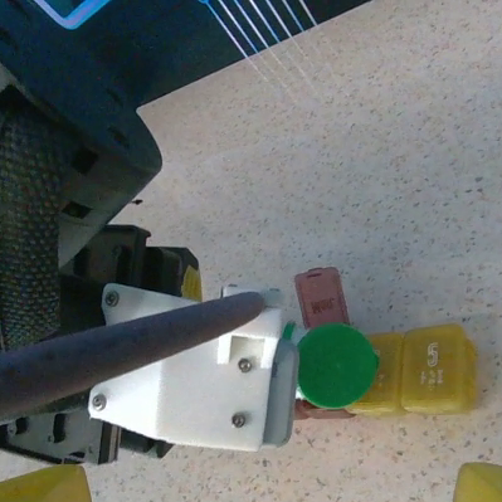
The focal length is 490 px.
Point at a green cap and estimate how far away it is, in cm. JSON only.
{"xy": [337, 365], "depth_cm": 22.6}
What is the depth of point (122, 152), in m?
0.108
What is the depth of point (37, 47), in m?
0.108
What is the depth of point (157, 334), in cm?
8.2
